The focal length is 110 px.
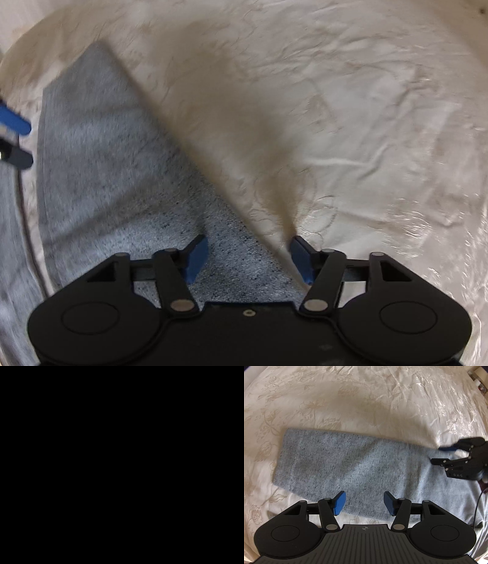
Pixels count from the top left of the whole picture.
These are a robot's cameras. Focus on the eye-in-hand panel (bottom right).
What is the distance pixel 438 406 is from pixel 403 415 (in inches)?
6.17

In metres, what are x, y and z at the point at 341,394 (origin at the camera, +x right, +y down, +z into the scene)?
(-0.057, -0.179, 0.227)

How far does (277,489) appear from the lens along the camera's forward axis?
17.7 centimetres

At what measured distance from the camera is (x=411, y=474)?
0.686 ft

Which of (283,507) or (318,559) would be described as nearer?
(318,559)

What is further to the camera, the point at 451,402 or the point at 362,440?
the point at 451,402

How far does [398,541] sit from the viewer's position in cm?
4.9

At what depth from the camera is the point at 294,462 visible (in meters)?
0.189

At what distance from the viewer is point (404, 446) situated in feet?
0.716

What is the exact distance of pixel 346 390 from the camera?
0.757 ft

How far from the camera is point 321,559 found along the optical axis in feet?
0.117

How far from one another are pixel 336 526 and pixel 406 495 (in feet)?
0.559

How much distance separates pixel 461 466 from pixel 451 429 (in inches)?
6.94

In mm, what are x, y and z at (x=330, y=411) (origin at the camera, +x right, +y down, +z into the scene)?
(-74, -124, 215)

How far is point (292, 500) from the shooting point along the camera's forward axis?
179 mm

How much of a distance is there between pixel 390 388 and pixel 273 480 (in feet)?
1.190
